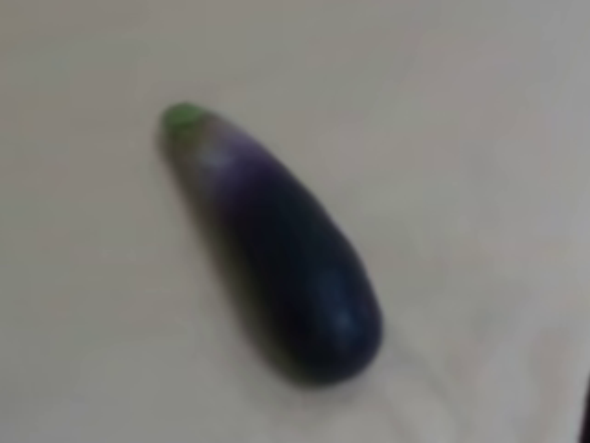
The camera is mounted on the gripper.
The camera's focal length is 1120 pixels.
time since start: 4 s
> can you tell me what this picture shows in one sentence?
a dark purple eggplant with a green tip lies on a plain, pale surface in a slightly blurry shot.
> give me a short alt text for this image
eggplant on a pale surface
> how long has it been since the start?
4 seconds
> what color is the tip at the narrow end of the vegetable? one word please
green
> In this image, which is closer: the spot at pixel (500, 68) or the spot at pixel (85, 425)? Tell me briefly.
The spot at pixel (85, 425), by the look of it.
